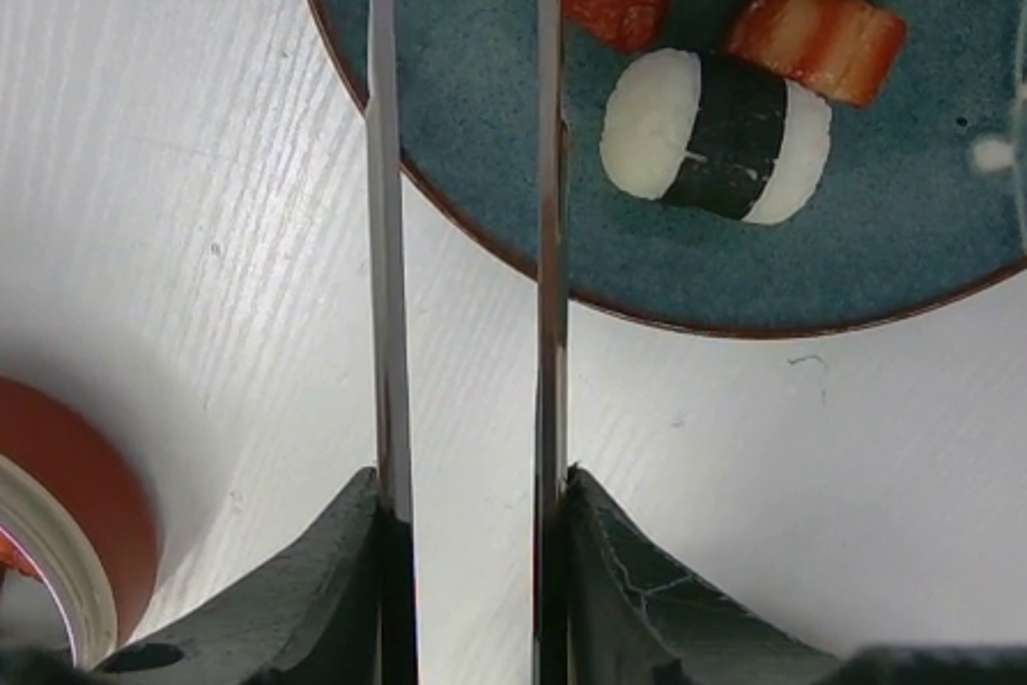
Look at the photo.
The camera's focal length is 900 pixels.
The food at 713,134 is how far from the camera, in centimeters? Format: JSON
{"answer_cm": 18}
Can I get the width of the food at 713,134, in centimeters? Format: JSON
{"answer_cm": 3}
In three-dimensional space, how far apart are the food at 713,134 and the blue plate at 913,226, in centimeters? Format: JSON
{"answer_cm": 6}
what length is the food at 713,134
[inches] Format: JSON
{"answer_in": 2}
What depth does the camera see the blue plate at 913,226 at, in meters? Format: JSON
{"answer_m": 0.21}
